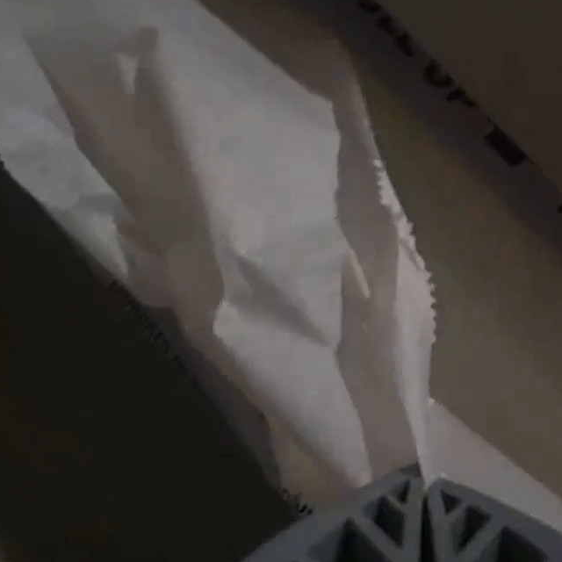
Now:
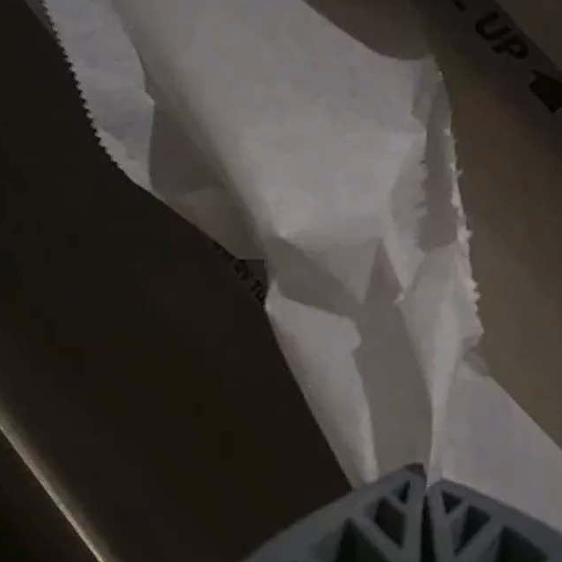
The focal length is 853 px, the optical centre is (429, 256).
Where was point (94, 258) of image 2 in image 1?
[20, 339]
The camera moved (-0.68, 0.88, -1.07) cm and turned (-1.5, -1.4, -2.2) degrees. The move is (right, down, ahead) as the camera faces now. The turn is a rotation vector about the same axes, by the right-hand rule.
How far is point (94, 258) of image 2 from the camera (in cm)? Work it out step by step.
In image 1: (20, 339)
Lens distortion: too large to triangulate
Estimated depth ≈ 18.4 cm
